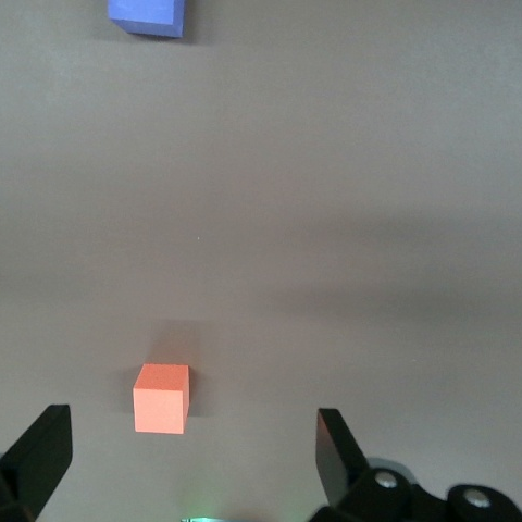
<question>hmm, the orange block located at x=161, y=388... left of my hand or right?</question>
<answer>Left.</answer>
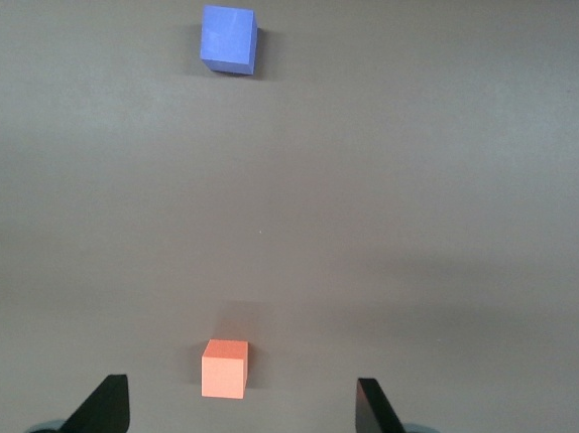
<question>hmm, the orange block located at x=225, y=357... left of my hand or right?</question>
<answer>Left.</answer>
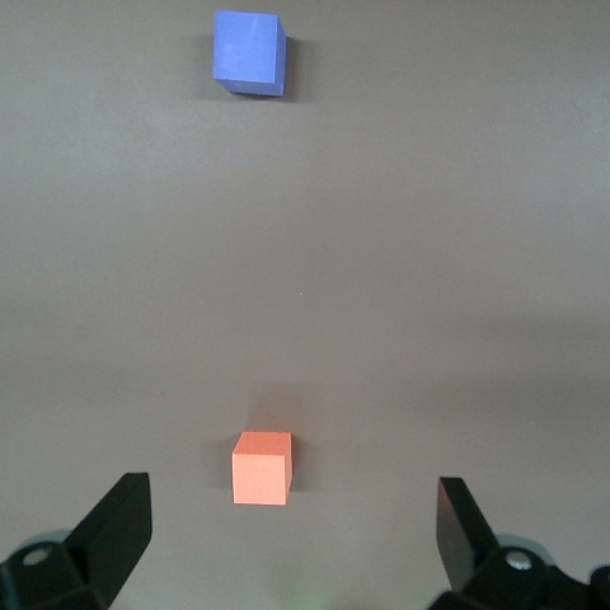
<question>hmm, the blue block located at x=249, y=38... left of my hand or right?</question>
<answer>Left.</answer>
